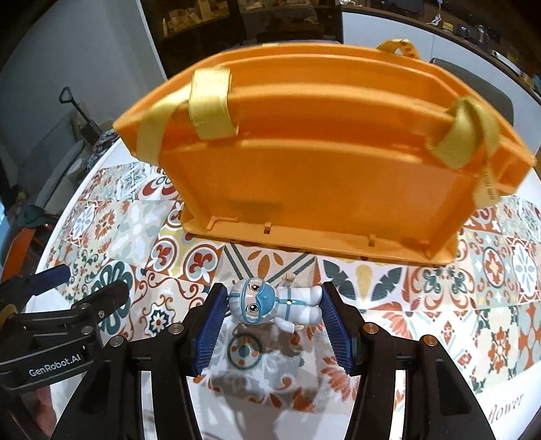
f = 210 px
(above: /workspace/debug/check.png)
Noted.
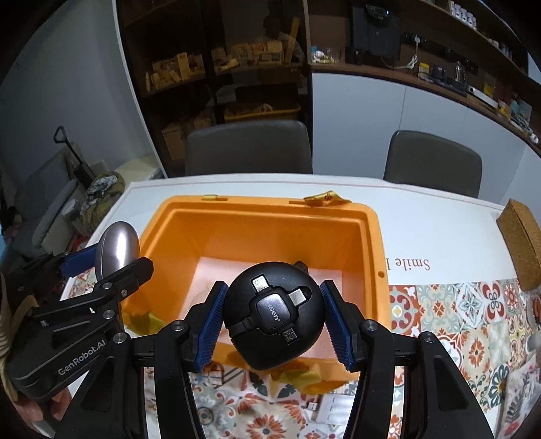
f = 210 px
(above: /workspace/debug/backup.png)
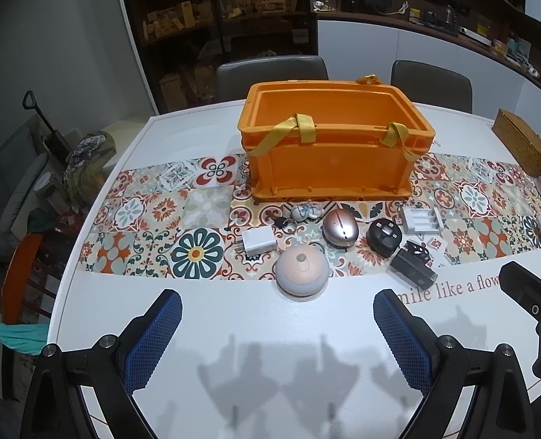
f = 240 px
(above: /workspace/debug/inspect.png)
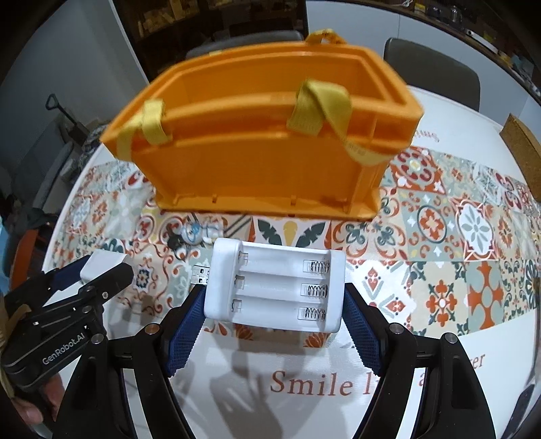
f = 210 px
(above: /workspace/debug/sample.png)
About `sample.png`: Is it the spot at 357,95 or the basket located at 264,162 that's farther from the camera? the spot at 357,95
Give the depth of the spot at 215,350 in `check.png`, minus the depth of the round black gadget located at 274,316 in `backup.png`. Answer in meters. 0.059 m
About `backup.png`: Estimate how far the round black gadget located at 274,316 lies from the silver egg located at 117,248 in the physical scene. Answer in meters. roughly 0.125 m
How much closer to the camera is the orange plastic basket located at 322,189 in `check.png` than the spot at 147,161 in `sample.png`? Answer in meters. 0.044 m
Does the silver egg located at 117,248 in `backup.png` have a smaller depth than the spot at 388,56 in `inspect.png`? yes
